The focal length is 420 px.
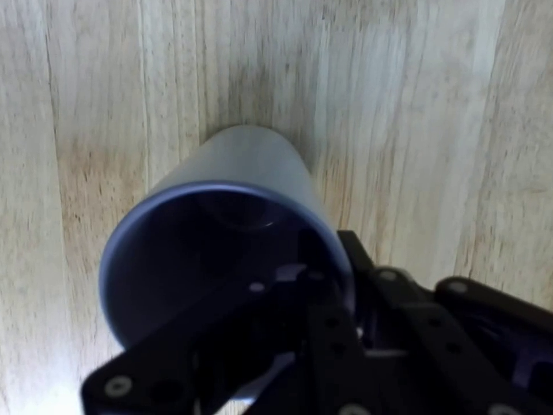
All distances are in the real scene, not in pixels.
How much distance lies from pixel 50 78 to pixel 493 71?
0.26 metres

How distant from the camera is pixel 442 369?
8.4cm

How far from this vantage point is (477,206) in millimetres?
283

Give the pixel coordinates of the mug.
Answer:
(245,155)

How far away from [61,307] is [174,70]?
0.17m

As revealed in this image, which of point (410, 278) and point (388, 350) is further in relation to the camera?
point (410, 278)

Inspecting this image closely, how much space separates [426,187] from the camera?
27.5cm

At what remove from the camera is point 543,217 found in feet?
0.95

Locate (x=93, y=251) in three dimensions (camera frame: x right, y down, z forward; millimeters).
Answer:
(-118, 28, 266)

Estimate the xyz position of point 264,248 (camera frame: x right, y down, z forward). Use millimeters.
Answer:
(-8, 25, 252)

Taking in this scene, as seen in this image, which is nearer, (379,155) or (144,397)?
(144,397)

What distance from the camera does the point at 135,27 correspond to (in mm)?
233

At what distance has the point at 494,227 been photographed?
11.33 inches

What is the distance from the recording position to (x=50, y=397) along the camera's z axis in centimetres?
29.3

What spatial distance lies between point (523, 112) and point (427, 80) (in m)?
0.07

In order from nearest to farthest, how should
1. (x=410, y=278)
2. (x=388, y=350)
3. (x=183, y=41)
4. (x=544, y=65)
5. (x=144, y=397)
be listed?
(x=144, y=397) < (x=388, y=350) < (x=410, y=278) < (x=183, y=41) < (x=544, y=65)

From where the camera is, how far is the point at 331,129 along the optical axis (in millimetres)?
259

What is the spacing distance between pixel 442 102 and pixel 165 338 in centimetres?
22.7
